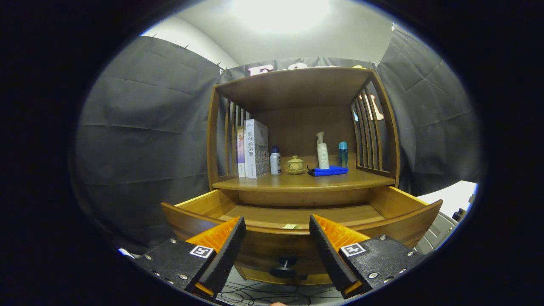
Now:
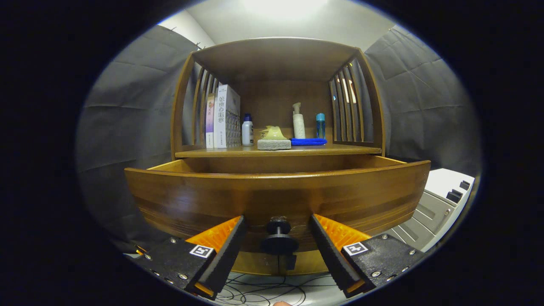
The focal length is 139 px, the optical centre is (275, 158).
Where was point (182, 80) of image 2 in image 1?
[212, 115]
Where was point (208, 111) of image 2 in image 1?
[239, 143]
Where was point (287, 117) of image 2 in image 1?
[312, 144]
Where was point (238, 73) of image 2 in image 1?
[262, 103]
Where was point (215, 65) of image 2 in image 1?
[240, 97]
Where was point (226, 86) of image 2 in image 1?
[252, 121]
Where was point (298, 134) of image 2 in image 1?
[322, 163]
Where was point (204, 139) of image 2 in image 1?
[236, 169]
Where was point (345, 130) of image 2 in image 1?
[366, 156]
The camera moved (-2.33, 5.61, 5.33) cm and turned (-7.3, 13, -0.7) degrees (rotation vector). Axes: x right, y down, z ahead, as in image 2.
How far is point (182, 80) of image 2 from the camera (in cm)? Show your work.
Match in image 1: (212, 115)
Lens distortion: too large to triangulate
Depth by eye ~ 26.5 cm
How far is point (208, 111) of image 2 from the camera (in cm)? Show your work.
Match in image 1: (239, 143)
Lens distortion: too large to triangulate
Depth by eye ~ 44.2 cm
